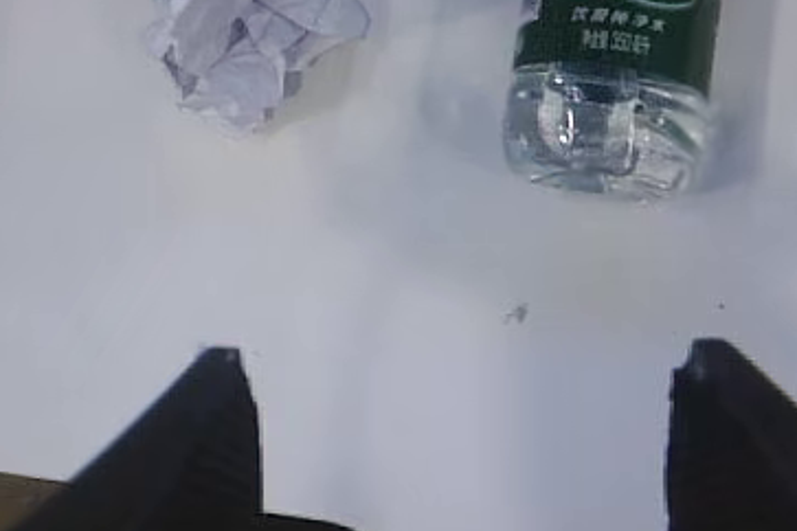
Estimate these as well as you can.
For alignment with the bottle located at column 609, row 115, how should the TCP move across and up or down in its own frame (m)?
It's 0.047m right and 0.043m down.
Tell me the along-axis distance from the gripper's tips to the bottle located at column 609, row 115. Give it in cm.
The bottle located at column 609, row 115: 17.9cm.
